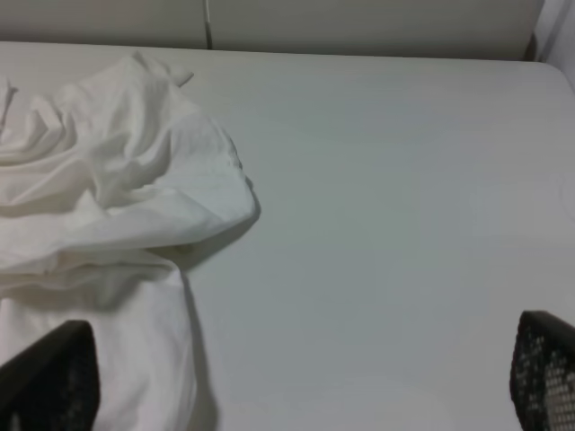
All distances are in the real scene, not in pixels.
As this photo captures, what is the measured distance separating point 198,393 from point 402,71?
0.448 meters

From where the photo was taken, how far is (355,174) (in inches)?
20.70

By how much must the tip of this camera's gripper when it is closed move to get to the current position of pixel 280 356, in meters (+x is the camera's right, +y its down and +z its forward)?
(-0.008, 0.069, 0.276)

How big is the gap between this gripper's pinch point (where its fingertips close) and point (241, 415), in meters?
0.269

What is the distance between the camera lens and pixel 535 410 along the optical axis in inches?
4.38

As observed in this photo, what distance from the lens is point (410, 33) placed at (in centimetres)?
67.0

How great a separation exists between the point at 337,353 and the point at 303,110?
0.293 metres

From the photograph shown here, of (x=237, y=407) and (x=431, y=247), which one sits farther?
(x=431, y=247)

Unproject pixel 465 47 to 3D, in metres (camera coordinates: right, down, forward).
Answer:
(0.225, -0.215, 0.682)

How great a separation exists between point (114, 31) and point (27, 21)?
106 mm

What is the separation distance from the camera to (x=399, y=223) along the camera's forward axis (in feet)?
1.590

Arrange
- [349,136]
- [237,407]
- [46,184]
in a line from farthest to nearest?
[349,136], [46,184], [237,407]

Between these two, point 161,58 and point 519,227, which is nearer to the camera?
point 519,227

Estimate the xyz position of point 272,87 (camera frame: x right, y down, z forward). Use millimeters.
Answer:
(-14, -151, 621)

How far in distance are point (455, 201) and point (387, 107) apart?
150mm

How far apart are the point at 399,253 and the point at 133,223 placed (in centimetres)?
21.9

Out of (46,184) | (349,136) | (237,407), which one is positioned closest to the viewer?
(237,407)

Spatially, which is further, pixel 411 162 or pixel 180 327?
pixel 411 162

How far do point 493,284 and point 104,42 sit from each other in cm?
54.2

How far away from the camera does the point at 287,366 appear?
0.391m

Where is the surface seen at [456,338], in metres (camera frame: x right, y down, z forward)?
(0.128, 0.089, 0.408)

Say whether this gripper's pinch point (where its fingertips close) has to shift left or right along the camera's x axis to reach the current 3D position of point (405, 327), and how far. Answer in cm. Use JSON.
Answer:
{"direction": "right", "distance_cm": 8.7}

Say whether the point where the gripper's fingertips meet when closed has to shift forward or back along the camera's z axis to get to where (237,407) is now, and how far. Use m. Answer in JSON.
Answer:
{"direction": "forward", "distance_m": 0.251}

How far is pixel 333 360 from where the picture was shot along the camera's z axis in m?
0.395

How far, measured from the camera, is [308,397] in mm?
376

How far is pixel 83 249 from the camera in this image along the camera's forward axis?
1.263 ft

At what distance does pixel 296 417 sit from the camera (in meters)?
0.367
